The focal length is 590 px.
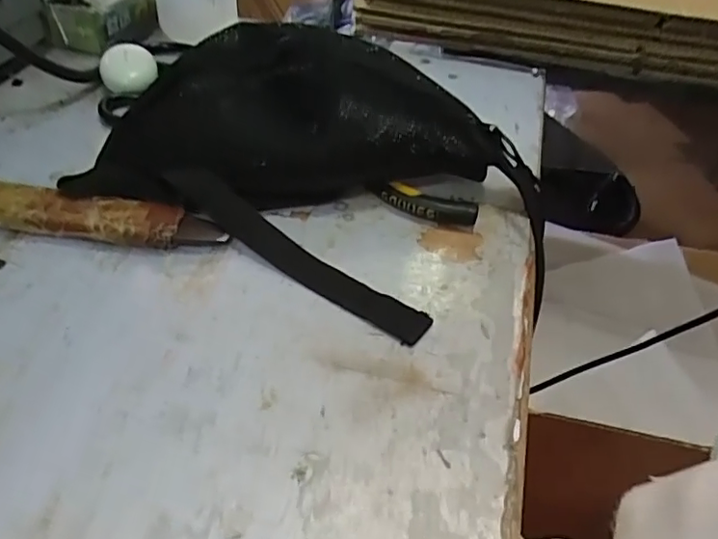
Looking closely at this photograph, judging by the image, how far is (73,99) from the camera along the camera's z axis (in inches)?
20.62

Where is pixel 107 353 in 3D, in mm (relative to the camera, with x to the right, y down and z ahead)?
(-138, 46, 322)

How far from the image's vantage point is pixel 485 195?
445mm

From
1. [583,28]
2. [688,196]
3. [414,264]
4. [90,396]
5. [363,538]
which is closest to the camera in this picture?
[363,538]

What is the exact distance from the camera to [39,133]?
1.543ft

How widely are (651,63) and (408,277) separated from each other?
0.381 meters

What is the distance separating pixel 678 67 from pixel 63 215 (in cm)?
56.9

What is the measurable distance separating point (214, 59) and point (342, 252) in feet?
0.616

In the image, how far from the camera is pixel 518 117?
54.1cm

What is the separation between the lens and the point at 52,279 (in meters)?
0.357

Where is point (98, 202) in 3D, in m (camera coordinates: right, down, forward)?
(-0.172, -0.045, 0.388)

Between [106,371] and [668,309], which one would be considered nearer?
[106,371]

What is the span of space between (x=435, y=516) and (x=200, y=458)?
0.113m

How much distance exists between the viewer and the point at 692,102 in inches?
40.25

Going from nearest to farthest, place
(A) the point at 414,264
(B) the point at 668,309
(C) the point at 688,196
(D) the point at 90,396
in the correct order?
(D) the point at 90,396 → (A) the point at 414,264 → (B) the point at 668,309 → (C) the point at 688,196

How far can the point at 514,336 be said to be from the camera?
348 mm

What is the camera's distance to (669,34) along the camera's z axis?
56.0 cm

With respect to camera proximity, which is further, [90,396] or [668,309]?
[668,309]

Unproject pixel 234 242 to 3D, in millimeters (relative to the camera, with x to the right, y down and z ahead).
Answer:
(-82, -18, 389)

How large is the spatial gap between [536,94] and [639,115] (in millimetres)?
720

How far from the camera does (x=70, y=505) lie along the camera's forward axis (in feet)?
0.864

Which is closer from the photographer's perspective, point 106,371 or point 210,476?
point 210,476

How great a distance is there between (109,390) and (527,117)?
420 mm
